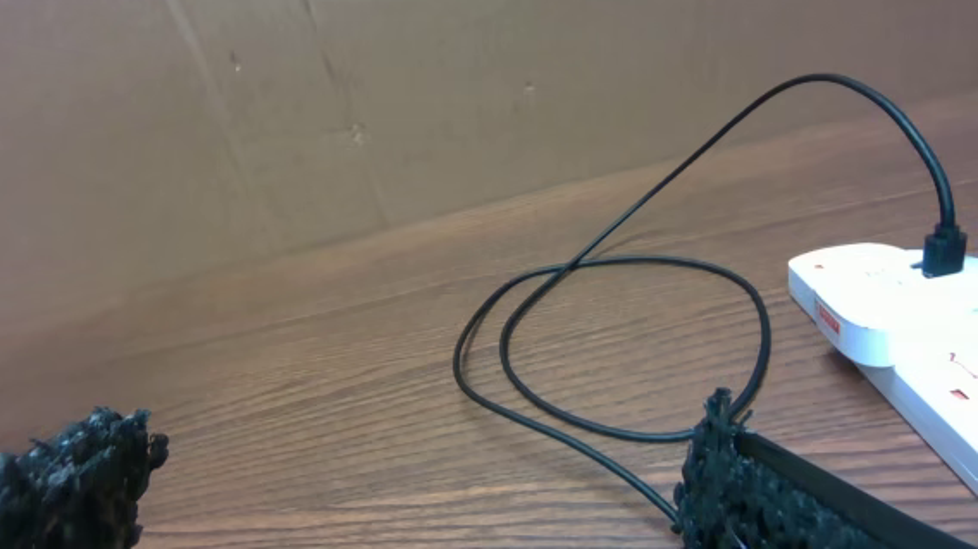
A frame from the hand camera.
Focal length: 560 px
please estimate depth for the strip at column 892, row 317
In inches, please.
10.0 inches

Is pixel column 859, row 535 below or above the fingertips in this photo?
Below

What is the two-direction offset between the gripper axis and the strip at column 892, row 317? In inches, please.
Right: 8.4 inches; down: 2.7 inches

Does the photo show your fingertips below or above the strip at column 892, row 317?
Below

